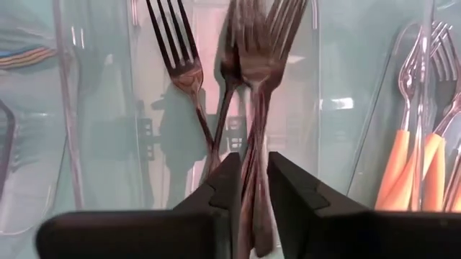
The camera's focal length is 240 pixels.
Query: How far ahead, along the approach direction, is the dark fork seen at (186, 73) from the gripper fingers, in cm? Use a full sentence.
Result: Measured along the approach axis, the fingertips are short of the dark fork seen at (186, 73) by 8.5 centimetres.
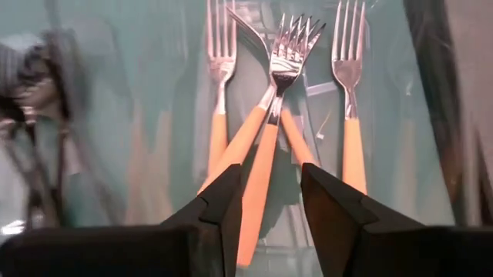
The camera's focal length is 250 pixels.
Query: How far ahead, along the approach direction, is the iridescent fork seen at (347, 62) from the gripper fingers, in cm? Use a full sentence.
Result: Measured along the approach axis, the fingertips are short of the iridescent fork seen at (347, 62) by 12.2 centimetres.
